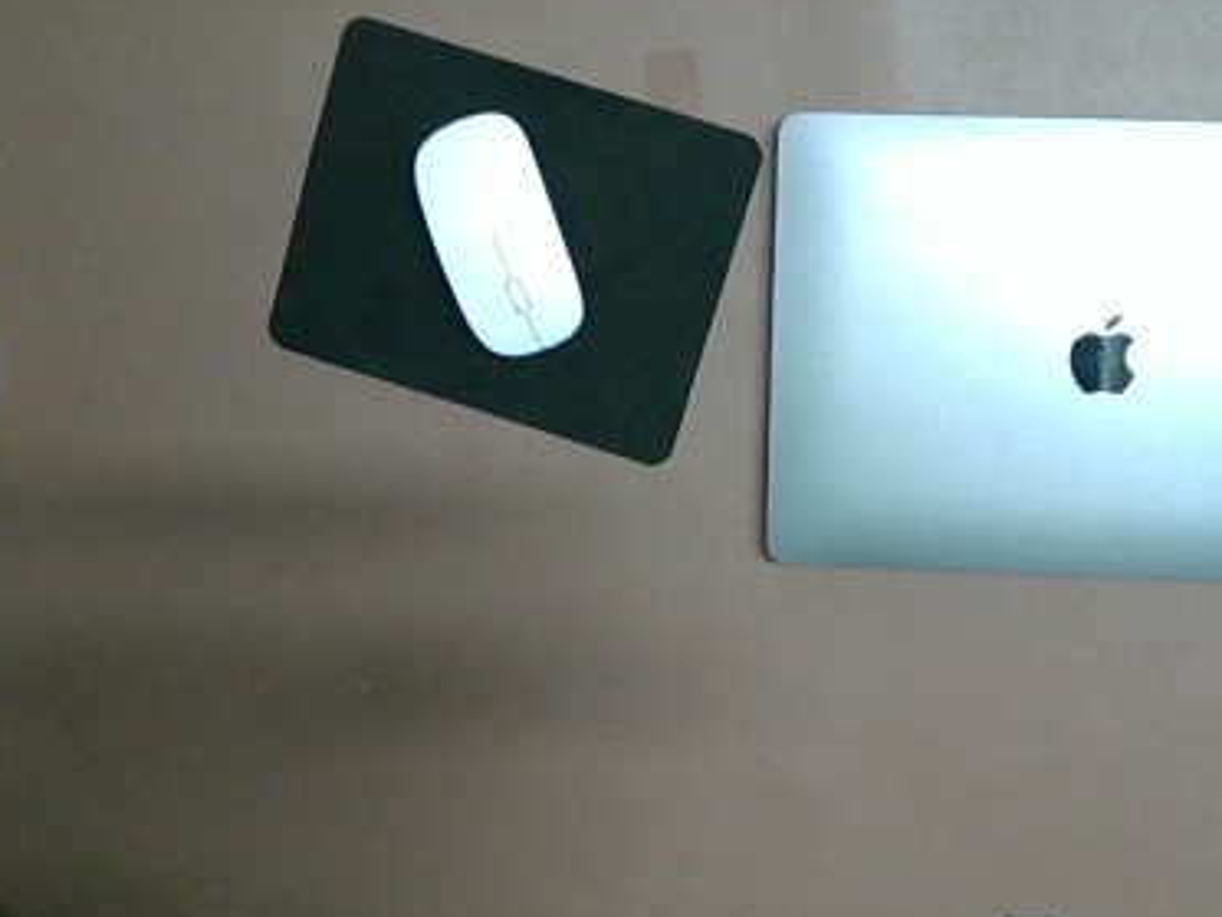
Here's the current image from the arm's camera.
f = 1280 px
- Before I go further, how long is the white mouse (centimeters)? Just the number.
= 10.9
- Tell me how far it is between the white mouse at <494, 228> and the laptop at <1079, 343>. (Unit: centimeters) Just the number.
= 27.3
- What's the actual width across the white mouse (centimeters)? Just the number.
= 5.4
